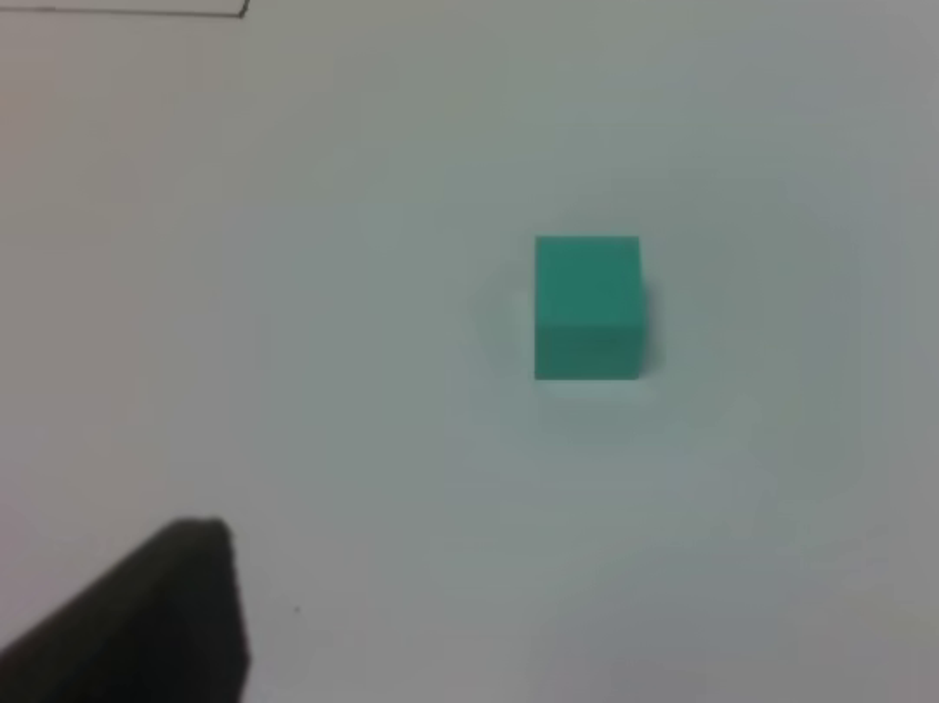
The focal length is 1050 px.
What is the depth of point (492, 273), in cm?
43.7
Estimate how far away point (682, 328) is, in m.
0.424
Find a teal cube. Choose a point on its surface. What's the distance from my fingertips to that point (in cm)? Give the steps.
Where the fingertips would meet: pixel (580, 551), depth ≈ 12.0 cm
Teal cube: pixel (592, 302), depth ≈ 38.6 cm
Ahead = object depth - fingertip depth = 38.6 - 12.0 = 26.6 cm
Right of the fingertips ≈ 1.0 cm
Down from the fingertips ≈ -2.4 cm
Distance = √(ahead² + right² + down²) = √(26.6² + 1.0² + (-2.4)²) = 26.7 cm
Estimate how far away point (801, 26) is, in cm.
54.1
